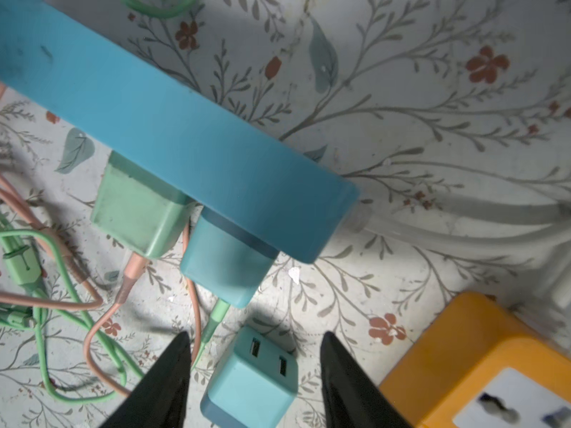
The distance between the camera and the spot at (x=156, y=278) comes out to 14.8 centimetres.
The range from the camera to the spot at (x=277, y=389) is 12.8 centimetres.
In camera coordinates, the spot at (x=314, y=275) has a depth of 14.0 centimetres.
